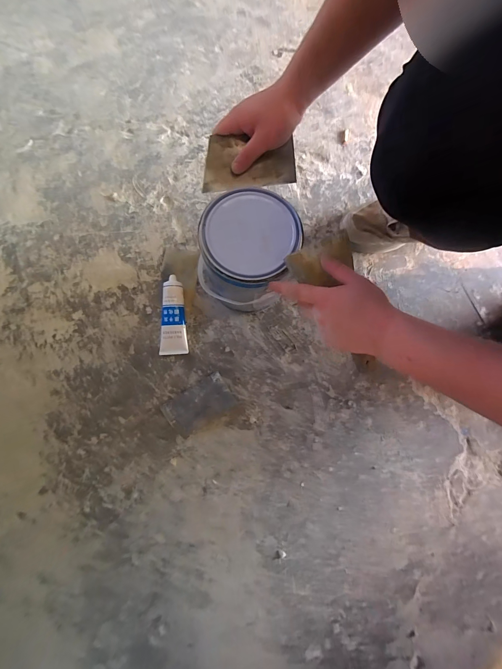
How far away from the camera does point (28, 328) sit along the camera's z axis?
1.723 ft

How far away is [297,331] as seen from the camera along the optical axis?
1.794 feet

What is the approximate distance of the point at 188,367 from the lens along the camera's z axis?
0.522 metres

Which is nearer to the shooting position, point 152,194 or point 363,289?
point 363,289

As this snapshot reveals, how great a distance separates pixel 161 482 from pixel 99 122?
2.477ft

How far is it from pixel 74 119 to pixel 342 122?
602mm

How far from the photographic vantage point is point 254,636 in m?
0.446

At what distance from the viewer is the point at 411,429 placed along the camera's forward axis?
20.34 inches

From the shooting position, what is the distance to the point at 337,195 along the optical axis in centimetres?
61.3

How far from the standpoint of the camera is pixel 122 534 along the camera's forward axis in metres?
0.464

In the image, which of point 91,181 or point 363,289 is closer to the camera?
point 363,289

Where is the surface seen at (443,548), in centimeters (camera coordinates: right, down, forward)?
(33.5, 37.3, 48.4)

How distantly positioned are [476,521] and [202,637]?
1.640ft

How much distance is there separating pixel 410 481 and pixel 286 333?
13.74 inches

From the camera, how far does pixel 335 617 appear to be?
0.461m

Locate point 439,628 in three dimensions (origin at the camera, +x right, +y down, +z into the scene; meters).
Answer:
(0.314, 0.490, 0.463)

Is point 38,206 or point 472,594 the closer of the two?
point 472,594

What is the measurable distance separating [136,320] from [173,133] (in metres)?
0.426

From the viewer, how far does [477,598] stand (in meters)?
0.473

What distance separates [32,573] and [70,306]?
44.7cm

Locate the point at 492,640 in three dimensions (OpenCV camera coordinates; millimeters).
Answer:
(399, 505, 459)

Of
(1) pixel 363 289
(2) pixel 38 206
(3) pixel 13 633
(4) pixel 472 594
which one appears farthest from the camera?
(2) pixel 38 206

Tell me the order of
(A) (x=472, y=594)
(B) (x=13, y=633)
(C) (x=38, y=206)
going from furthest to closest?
(C) (x=38, y=206), (A) (x=472, y=594), (B) (x=13, y=633)
